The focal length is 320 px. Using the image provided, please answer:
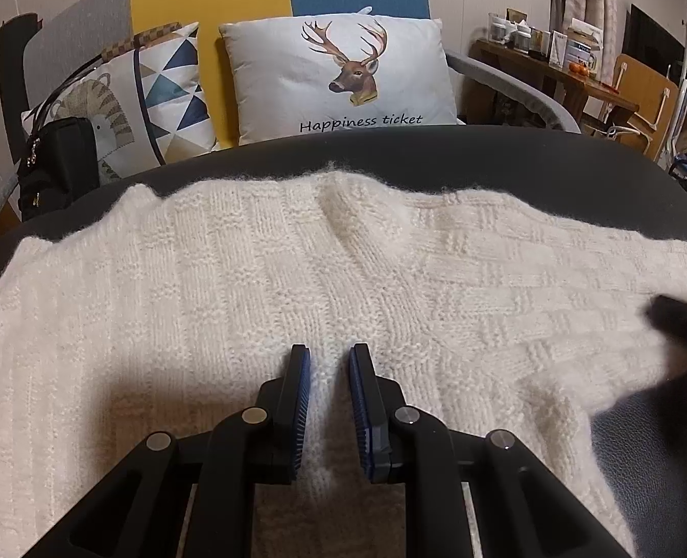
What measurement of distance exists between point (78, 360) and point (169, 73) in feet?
1.964

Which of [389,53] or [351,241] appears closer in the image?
[351,241]

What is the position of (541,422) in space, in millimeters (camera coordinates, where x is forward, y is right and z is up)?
(101, 83, -59)

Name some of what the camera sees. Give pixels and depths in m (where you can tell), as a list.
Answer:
- black bag (55, 160)
- wooden desk (561, 73)
- cream knitted sweater (229, 293): 0.138 m
- deer pillow (347, 78): 0.545 m
- triangle-patterned pillow (168, 89): 0.466 m
- dark round table (484, 160): 0.242 m

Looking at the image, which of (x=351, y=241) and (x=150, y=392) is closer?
(x=150, y=392)

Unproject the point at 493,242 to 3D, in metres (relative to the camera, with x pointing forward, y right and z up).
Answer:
(0.160, 0.084, 0.020)

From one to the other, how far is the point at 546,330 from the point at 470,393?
0.057 metres

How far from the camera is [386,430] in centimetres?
7.6

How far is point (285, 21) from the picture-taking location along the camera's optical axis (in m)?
0.483

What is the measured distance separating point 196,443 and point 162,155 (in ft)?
2.133

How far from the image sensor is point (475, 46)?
0.911m

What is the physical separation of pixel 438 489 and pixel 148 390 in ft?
0.383

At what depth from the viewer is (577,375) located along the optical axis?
0.112m

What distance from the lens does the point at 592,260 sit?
0.540ft

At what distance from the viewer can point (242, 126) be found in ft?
1.911

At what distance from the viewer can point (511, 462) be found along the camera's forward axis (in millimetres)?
59

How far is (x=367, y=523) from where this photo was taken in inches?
3.32

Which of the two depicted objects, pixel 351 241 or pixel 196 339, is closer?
pixel 196 339
